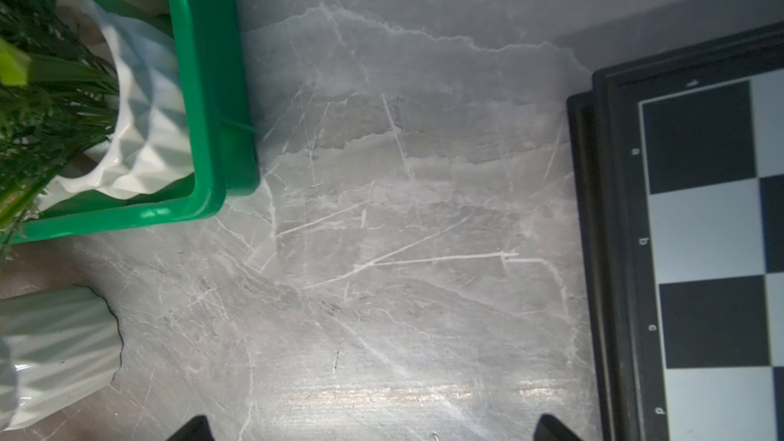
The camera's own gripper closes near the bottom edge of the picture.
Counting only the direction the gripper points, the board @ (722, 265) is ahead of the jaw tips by 5.4 cm.
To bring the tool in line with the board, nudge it right.
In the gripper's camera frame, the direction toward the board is up.
